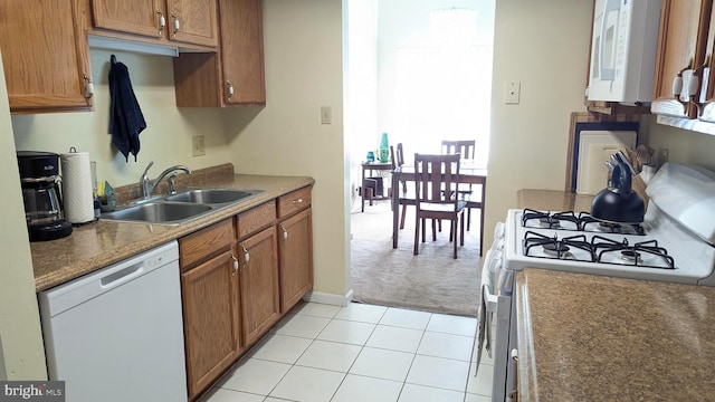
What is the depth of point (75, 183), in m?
1.87
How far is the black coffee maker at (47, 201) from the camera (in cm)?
168.7
